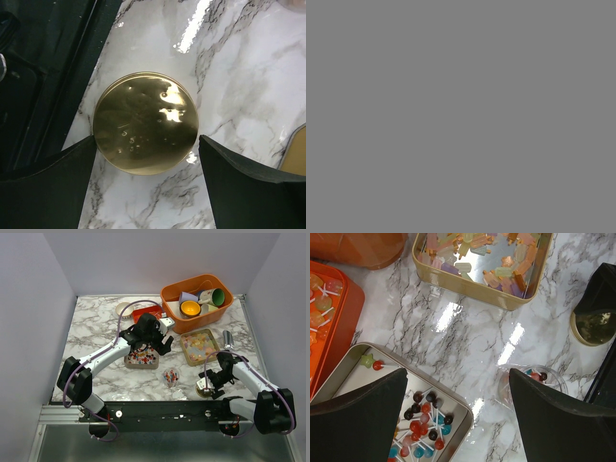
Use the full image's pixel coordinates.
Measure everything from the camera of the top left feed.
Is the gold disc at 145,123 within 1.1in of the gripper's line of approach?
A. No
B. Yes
B.
